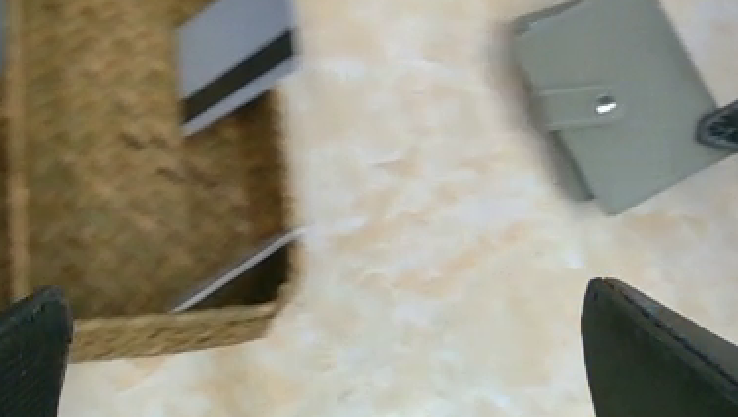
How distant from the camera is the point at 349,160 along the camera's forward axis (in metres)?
0.41

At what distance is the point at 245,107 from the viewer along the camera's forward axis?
0.38 metres

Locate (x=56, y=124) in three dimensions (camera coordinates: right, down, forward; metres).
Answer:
(-0.137, -0.037, 0.364)

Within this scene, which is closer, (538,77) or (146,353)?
(146,353)

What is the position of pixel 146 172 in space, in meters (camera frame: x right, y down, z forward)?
(-0.099, -0.016, 0.372)

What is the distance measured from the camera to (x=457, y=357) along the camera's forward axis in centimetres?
40.3

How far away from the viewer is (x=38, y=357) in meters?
0.13

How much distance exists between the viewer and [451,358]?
0.40 m

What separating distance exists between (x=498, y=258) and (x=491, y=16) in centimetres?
13.7

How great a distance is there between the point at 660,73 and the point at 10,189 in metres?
0.31

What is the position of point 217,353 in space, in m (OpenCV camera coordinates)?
(-0.066, 0.062, 0.365)

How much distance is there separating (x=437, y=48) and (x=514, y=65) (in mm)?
46

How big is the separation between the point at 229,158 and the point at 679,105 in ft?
0.74

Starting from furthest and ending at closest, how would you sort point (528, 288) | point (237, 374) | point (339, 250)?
point (528, 288)
point (339, 250)
point (237, 374)

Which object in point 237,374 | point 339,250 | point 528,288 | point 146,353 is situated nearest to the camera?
point 146,353

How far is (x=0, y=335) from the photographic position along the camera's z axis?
11.5 cm

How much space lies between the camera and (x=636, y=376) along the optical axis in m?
0.12

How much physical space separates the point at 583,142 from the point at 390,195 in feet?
0.34

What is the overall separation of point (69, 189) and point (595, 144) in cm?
25.3

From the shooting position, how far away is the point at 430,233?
417 mm

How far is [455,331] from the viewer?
16.01 inches
